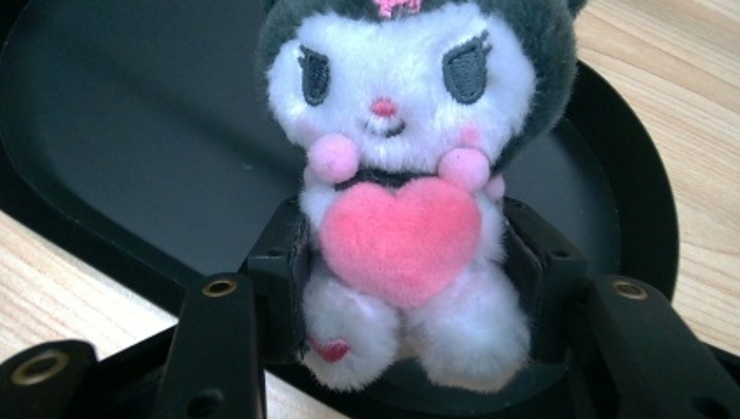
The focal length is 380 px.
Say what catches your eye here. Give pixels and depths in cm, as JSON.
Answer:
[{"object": "plush", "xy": [402, 199], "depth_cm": 6.4}]

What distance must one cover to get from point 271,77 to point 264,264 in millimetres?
37

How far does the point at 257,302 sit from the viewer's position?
71 millimetres

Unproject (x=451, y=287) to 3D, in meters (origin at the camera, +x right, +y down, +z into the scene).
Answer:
(0.014, 0.013, 0.063)

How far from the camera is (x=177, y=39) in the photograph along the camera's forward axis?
0.562 feet

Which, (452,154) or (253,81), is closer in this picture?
(452,154)

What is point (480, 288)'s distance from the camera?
0.06 m

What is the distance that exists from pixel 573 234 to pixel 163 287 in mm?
170

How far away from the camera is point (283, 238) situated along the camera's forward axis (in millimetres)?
77

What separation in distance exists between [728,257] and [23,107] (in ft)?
1.05

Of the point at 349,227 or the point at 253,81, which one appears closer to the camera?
the point at 349,227

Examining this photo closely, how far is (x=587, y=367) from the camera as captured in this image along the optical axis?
65mm

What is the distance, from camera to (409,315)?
65 millimetres

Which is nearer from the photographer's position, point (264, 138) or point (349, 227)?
point (349, 227)

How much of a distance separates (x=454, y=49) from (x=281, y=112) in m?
0.04

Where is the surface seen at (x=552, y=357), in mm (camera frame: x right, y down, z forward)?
(36, 29, 74)

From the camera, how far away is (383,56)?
0.215 ft

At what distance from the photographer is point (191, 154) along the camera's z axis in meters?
0.16
